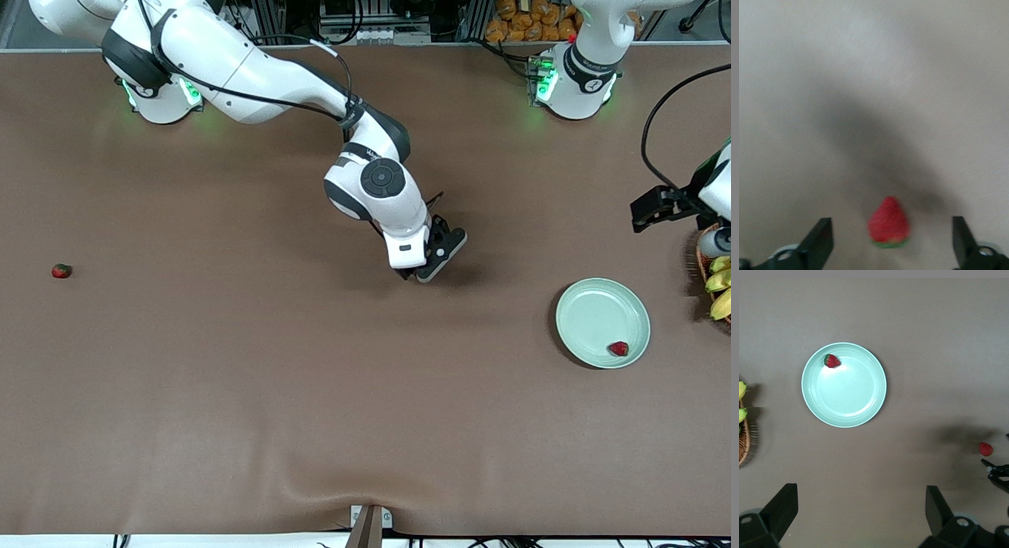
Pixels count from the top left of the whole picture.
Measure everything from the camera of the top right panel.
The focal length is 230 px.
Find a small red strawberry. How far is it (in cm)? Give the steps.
Position in the image: (889, 224)
Endpoints: (876, 244), (903, 209)
Span in pixels = √((903 − 876)² + (244 − 209)²) = 44 px
Actual span ≈ 3.6 cm
Distance = focal length × actual span ÷ span in pixels = 230 × 3.6 ÷ 44 = 18.8 cm
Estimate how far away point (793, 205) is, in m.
0.22
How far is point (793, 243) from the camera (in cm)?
21.4
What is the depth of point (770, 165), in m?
0.23
